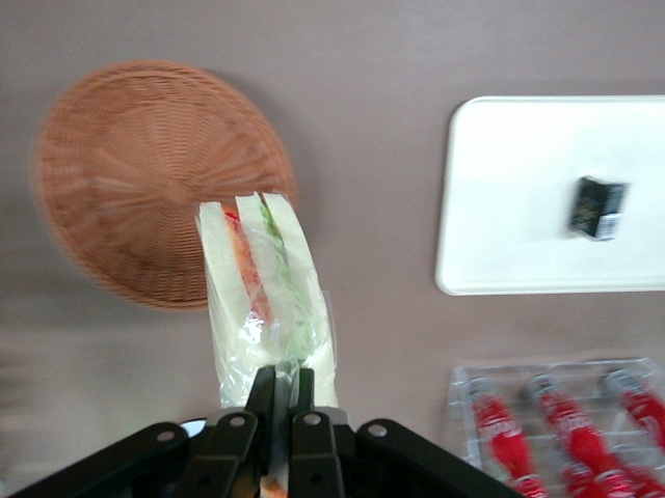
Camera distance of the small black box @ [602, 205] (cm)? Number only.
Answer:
49.7
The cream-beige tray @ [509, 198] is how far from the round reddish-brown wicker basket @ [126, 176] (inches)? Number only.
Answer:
19.4
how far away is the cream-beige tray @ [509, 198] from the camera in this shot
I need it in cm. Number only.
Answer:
53.4
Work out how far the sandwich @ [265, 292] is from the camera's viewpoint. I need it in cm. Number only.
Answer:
18.2
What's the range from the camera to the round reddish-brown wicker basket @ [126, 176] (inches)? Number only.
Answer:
19.5
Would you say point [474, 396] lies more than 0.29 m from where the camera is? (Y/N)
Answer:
Y
